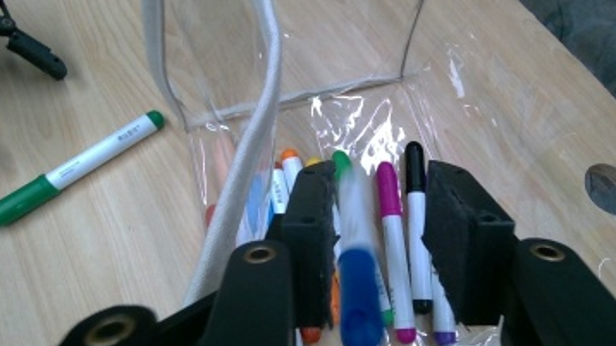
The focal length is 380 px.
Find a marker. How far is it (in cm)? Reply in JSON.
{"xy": [391, 212], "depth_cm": 28.5}
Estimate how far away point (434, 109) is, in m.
0.346
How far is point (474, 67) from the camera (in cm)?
37.1
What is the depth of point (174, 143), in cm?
30.2
